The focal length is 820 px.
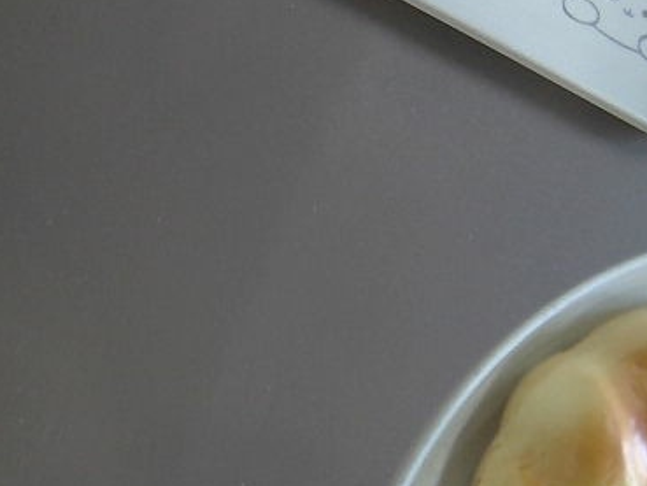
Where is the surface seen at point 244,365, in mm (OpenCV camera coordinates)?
(-30, 47, 311)

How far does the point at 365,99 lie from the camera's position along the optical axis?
0.343m

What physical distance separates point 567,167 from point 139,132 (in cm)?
18.7

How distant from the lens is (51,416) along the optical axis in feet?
0.935

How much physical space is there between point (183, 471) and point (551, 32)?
24.6cm

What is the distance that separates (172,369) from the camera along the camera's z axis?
0.990ft

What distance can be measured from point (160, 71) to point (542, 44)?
0.169m

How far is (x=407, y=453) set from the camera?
328 millimetres

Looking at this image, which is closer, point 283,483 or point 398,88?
point 283,483

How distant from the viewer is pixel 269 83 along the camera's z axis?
1.082 feet

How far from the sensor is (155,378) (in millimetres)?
299

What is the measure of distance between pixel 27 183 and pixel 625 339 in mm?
212

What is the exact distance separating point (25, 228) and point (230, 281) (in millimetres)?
78

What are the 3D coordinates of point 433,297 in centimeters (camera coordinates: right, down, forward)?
(4.6, 2.3, 34.1)

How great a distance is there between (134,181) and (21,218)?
43mm

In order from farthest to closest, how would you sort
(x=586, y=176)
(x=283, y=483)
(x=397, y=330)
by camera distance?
1. (x=586, y=176)
2. (x=397, y=330)
3. (x=283, y=483)

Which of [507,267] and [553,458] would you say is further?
[507,267]

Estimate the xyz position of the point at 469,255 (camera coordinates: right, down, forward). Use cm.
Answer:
(6.1, 0.5, 34.9)

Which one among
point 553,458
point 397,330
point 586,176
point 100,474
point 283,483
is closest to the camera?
point 553,458

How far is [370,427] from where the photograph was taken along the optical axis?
0.324m

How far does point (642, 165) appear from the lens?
1.259 feet

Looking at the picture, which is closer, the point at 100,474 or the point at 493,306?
the point at 100,474

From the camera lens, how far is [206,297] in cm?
30.9
